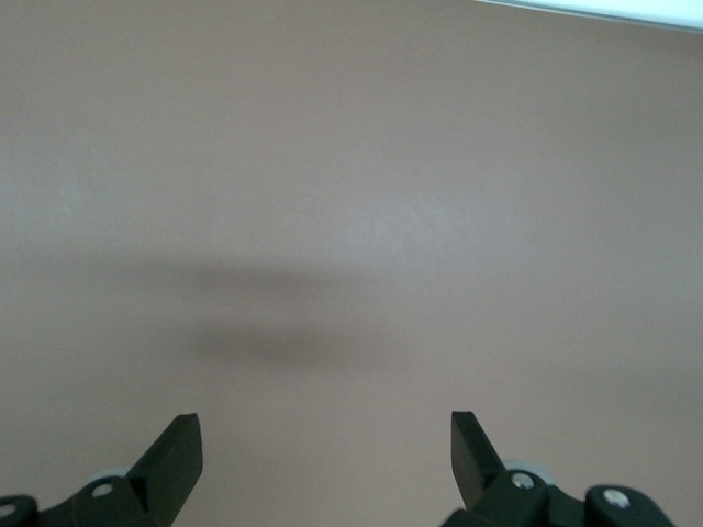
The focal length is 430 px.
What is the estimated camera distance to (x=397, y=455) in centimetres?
45.8

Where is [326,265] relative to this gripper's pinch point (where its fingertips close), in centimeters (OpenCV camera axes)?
(-1.8, -6.0, 28.5)

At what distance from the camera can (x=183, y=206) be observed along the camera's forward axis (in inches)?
17.53

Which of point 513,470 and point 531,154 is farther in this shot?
point 531,154

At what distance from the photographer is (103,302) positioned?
0.450 meters

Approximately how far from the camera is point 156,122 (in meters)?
0.441

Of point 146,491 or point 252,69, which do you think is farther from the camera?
point 252,69

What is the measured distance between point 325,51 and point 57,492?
55.4 cm

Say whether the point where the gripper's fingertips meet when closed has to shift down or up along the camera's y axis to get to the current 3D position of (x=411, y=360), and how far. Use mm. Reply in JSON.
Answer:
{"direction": "down", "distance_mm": 42}

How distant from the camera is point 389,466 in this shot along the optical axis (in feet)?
1.503

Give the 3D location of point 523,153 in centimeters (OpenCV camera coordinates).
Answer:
(17.7, -11.7, 44.3)

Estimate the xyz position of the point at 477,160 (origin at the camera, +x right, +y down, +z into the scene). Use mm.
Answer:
(128, -109, 443)

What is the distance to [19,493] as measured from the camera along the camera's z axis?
457mm

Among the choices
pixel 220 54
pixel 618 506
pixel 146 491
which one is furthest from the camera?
pixel 220 54

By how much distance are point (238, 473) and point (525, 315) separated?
1.157 ft

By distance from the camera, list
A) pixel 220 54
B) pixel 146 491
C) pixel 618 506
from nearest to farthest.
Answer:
pixel 618 506 < pixel 146 491 < pixel 220 54

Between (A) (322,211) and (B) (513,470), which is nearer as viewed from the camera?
(B) (513,470)

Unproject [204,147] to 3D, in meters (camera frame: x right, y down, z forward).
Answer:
(-0.156, -0.123, 0.442)

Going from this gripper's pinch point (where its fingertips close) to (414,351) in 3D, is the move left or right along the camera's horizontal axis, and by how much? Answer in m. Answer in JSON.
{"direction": "right", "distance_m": 0.075}

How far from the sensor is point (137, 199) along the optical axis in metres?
0.445

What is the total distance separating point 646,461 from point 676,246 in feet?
0.771

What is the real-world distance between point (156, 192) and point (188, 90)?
0.366 ft

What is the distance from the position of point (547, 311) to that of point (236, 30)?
43.9cm

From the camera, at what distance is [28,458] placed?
45.7cm

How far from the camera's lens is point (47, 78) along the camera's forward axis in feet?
1.442

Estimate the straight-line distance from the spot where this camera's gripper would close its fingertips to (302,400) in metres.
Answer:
0.307

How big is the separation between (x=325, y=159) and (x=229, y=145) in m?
0.102
